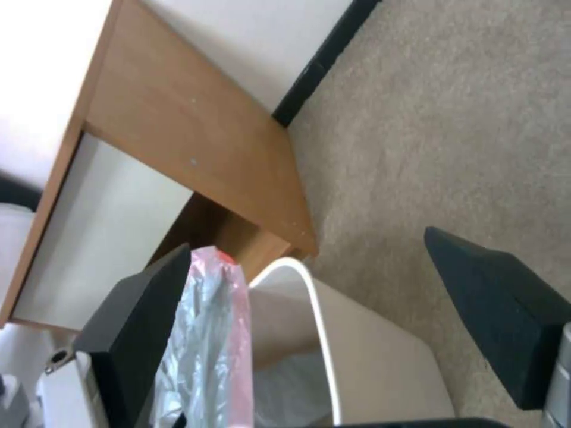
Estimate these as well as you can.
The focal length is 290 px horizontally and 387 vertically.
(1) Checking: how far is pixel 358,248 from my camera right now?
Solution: 54.5 cm
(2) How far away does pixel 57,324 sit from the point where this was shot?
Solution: 54.8 cm
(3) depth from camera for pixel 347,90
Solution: 66.6 cm
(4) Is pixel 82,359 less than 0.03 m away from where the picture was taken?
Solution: no
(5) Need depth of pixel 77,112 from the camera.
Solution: 33.1 cm
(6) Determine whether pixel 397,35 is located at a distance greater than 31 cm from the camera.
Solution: yes
